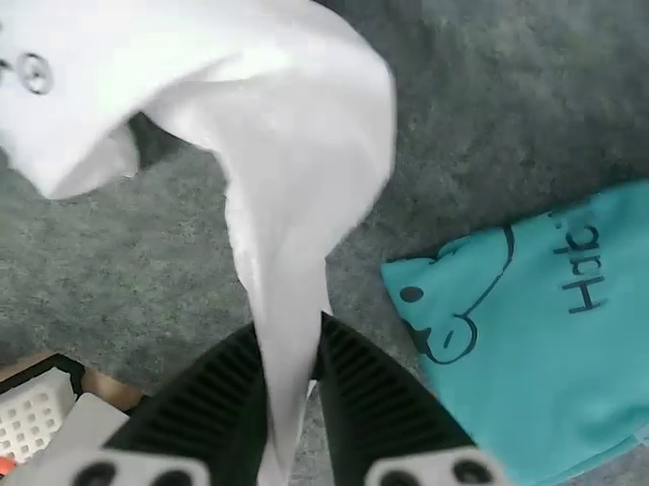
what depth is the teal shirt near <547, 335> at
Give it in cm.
about 22.7 cm
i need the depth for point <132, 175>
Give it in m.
about 0.210 m
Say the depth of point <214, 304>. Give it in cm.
about 23.9 cm
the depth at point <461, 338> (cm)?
about 23.0 cm
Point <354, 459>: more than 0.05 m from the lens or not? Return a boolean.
true
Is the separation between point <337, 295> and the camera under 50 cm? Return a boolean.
true
